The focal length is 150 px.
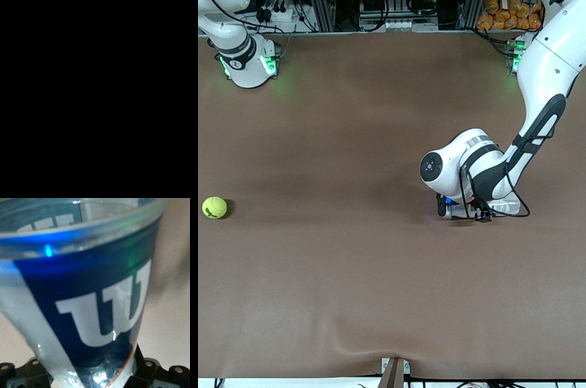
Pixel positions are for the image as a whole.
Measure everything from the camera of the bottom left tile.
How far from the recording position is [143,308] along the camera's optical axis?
151 millimetres

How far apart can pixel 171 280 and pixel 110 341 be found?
0.246ft

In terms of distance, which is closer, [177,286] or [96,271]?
[96,271]

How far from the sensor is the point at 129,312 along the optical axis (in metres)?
0.15

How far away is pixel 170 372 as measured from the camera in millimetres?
99

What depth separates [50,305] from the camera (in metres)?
0.09

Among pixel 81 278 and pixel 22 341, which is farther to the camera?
pixel 22 341

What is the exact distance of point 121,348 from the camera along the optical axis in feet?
0.33

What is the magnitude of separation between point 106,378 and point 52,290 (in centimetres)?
6.8

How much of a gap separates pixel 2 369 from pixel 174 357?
225 millimetres

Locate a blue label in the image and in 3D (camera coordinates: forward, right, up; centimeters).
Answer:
[97,297], at (9.2, 0.1, -0.3)

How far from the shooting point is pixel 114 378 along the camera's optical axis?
10.6cm

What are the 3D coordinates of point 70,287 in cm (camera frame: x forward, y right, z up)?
(9.0, -1.4, 0.3)

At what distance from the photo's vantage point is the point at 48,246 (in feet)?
0.35

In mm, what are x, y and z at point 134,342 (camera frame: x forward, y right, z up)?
(177, 47, -58)

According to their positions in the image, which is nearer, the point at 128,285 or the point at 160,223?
the point at 160,223

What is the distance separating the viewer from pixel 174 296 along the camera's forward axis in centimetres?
13.7

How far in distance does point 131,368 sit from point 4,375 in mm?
91
